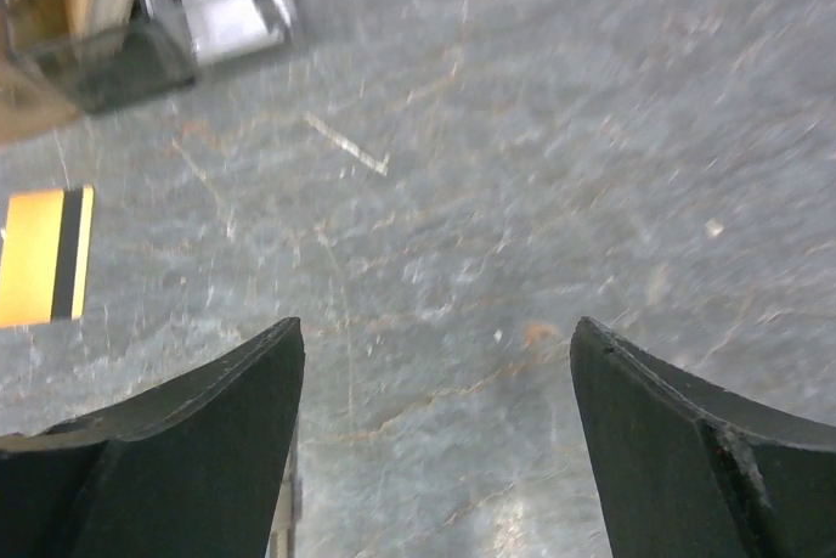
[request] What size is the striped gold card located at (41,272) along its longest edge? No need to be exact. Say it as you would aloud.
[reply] Nine centimetres.
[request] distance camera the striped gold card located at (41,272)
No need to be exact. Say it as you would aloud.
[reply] Thirty-two centimetres.
